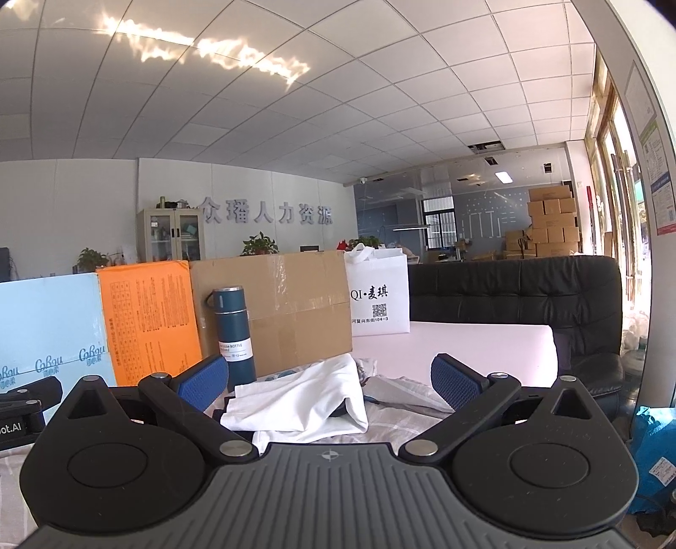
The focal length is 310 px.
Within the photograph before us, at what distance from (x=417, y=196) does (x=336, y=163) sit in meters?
2.11

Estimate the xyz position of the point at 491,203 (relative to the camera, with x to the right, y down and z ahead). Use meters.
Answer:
(3.530, -1.671, 6.009)

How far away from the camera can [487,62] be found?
6.718 ft

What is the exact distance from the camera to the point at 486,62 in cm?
205.6

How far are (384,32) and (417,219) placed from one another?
490.6 cm

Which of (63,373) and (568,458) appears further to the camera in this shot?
(63,373)

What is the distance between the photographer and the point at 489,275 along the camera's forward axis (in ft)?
5.57

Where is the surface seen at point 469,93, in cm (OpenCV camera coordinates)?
(151.3, -200.1, 268.2)

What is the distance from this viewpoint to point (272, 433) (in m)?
0.41

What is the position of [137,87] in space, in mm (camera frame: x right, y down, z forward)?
(-1643, -1687, 1988)

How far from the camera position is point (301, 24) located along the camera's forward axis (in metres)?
1.67

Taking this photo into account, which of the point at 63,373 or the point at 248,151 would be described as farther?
the point at 248,151

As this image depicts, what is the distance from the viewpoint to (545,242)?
3248mm

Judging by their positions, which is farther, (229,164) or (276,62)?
(229,164)

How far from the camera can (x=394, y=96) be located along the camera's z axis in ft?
9.40

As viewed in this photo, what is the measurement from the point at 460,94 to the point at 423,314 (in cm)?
245.7

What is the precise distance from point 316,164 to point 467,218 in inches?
135.70

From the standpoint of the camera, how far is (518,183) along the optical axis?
18.141 ft

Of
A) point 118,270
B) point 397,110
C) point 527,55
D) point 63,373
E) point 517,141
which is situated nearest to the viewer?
point 63,373

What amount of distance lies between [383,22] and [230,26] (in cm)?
107.9

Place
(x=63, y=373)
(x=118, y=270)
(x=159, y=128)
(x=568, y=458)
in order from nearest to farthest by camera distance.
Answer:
(x=568, y=458)
(x=63, y=373)
(x=118, y=270)
(x=159, y=128)

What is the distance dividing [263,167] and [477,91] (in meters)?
3.53

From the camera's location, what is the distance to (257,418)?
1.355ft
